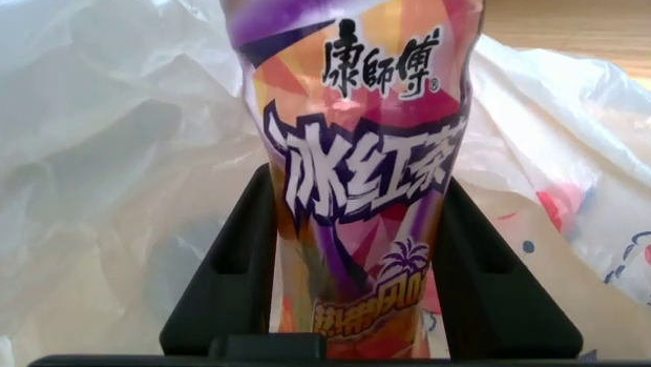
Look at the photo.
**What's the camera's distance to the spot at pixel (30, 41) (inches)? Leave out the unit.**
3.4

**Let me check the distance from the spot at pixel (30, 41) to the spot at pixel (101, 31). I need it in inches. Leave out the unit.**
0.7

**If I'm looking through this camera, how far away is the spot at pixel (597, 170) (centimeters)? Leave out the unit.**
15.6

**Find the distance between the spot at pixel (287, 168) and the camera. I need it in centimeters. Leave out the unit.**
8.0

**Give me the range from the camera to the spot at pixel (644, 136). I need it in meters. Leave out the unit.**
0.146

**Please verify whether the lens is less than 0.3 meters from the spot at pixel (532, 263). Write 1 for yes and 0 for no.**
1

